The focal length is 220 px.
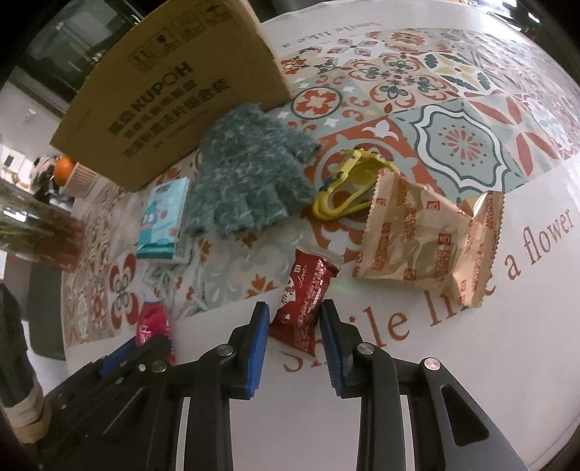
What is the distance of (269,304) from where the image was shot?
5.65 inches

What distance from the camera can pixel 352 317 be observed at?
12.5 centimetres

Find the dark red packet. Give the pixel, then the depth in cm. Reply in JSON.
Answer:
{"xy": [304, 311], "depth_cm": 11.4}

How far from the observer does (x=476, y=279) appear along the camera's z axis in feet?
0.307

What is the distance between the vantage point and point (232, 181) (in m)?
0.136

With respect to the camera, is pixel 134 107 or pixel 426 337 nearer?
pixel 426 337

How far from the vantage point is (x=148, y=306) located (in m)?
0.156

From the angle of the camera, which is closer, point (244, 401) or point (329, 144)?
point (244, 401)

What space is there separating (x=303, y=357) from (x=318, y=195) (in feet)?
0.325

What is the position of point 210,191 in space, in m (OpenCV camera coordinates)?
(-0.055, -0.038, 0.137)

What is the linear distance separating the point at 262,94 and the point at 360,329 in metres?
0.207

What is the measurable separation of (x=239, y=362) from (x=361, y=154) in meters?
0.126

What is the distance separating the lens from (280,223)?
15.6cm

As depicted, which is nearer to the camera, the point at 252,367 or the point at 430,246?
the point at 252,367

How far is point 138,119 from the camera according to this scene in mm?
144

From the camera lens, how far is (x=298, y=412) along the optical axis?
0.118 meters

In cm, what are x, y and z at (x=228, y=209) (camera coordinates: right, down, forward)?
(-3.9, -2.4, 13.0)

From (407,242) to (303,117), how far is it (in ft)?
0.477
